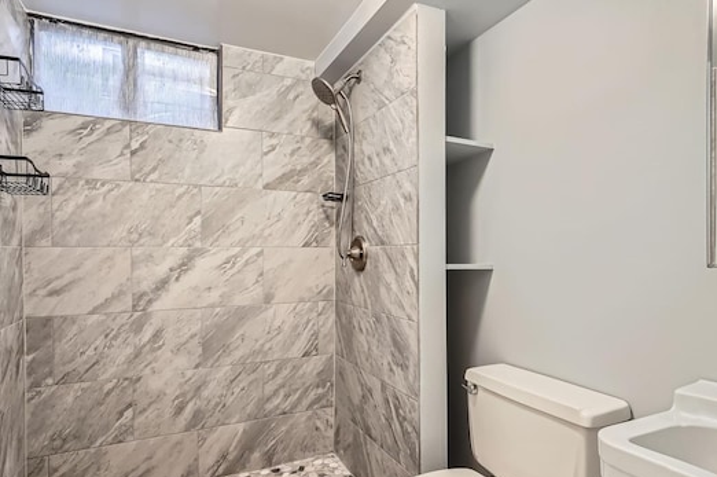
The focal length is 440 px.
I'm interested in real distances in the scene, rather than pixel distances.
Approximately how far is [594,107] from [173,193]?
188 cm

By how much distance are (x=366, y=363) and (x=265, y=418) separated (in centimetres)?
71

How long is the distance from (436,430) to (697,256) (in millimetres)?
1079

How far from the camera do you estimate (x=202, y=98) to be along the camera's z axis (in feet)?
7.80

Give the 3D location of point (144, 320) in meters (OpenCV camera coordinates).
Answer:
(-1.05, 0.41, 2.14)

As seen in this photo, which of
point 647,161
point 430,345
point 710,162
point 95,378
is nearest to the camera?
point 710,162

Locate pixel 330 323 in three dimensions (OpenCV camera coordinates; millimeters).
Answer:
(-164, 498, 2529)

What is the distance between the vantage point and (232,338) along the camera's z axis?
2307 millimetres

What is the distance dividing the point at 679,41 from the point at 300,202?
5.88 feet

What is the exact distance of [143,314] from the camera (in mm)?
2143

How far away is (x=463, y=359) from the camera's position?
2.03 metres

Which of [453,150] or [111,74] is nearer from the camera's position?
[453,150]

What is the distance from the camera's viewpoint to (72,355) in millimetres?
2020

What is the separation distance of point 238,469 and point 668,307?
2.14 metres

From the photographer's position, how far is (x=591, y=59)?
142 centimetres

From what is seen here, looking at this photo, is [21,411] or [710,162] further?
[21,411]

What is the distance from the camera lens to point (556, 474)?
1288 mm

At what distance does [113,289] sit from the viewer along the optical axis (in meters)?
2.09

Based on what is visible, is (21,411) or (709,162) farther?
(21,411)

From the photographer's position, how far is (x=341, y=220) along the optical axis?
2.38 metres

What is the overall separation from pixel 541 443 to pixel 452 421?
77 centimetres

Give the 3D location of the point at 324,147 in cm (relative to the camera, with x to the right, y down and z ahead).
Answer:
(-19, -52, 254)

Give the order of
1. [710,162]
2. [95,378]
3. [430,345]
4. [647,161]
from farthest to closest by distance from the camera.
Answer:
[95,378], [430,345], [647,161], [710,162]
